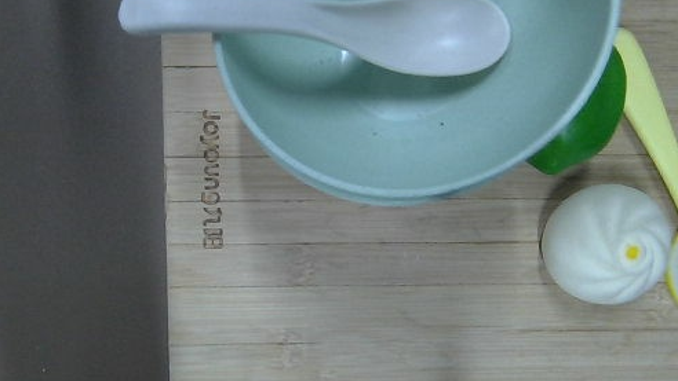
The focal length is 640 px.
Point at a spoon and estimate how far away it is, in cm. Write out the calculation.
Location: (434, 30)
Opposite edges: (121, 25), (508, 33)
Span in the image = √((508 − 121)² + (33 − 25)²) = 387 px
Actual span ≈ 15.0 cm
Distance from the camera = focal length × actual span / span in the image = 640 × 15.0 / 387 = 24.8 cm
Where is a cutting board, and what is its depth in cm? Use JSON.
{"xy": [312, 297], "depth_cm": 33.1}
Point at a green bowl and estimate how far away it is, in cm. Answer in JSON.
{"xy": [363, 132], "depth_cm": 26.4}
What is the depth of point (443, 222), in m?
0.33
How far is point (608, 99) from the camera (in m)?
0.28
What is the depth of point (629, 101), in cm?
32.1
